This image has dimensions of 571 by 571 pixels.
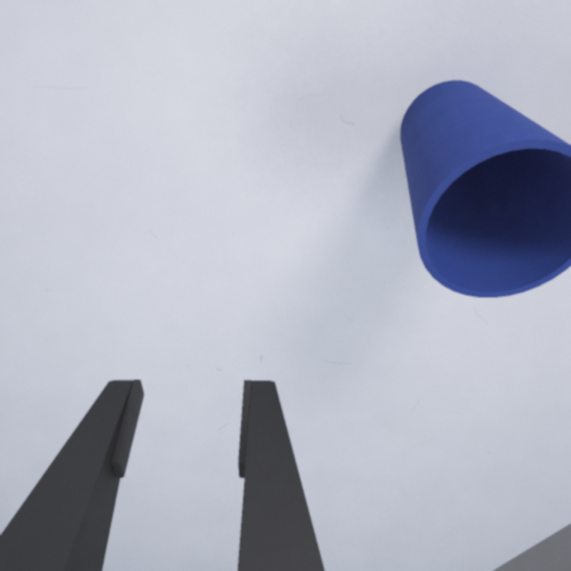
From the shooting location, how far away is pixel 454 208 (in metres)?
0.253

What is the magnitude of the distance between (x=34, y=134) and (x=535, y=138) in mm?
224

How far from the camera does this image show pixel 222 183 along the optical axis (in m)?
0.284

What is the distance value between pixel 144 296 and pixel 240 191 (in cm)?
9.3

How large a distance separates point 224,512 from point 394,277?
0.284 metres

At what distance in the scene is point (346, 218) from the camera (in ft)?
0.980

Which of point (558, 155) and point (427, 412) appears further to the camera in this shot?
point (427, 412)

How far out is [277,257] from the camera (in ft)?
1.030

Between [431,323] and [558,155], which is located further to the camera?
[431,323]

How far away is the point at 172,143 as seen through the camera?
0.888ft

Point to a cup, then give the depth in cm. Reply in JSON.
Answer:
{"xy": [494, 201], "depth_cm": 24.8}

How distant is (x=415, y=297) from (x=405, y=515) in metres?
0.254

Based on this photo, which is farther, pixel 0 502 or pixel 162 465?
pixel 0 502

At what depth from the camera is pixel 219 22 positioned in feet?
0.778

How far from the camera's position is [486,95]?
230 millimetres

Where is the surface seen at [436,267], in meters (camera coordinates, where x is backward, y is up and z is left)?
(-0.209, 0.007, -0.058)

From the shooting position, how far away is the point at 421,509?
1.585 ft

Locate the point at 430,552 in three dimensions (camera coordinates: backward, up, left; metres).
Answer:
(-0.531, -0.259, -0.141)
